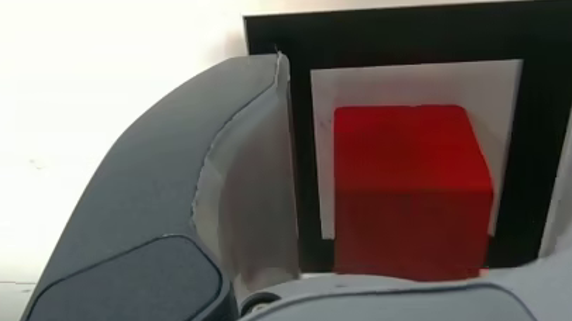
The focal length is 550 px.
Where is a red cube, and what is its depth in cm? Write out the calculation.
Location: (413, 193)
Edge pixels: (334, 193), (492, 193)
Apparent size = 492 - 334 = 158 px
True size ≈ 4.0 cm
Depth = focal length * true size / apparent size = 550 * 4.0 / 158 = 13.9 cm
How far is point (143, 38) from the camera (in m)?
0.163
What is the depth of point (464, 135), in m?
0.156
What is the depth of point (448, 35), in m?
0.157
